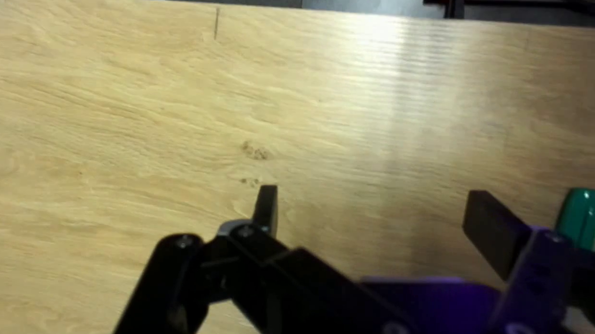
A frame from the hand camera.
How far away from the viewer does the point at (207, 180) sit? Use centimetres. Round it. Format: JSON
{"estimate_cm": 31}

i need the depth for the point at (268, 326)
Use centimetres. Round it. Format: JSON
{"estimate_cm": 10}

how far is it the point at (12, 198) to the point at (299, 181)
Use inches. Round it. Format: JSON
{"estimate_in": 12}

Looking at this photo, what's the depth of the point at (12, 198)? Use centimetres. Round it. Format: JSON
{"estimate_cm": 37}

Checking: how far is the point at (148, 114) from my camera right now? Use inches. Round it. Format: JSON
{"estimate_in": 13}

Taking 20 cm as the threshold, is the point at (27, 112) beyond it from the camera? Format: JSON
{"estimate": true}

